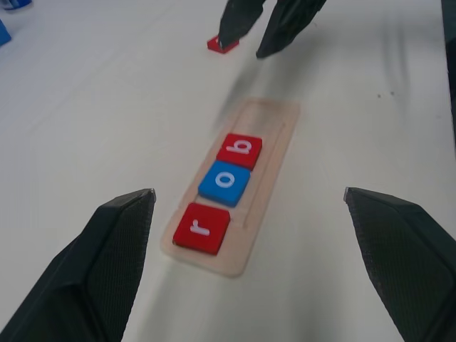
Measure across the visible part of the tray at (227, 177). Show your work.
Actual size ≈ 6.1 cm
Endpoints: (200, 168), (271, 194)
Size in pixels = √((271 - 200)² + (194 - 168)²) = 76 px
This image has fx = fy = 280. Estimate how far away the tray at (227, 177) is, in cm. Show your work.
Depth = focal length × actual size / size in pixels = 280 × 6.1 / 76 = 22.5 cm
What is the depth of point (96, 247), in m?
0.063
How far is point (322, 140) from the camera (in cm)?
24.2
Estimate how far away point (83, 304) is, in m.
0.058
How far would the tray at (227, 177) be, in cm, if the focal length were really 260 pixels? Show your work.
Depth = focal length × actual size / size in pixels = 260 × 6.1 / 76 = 20.9 cm
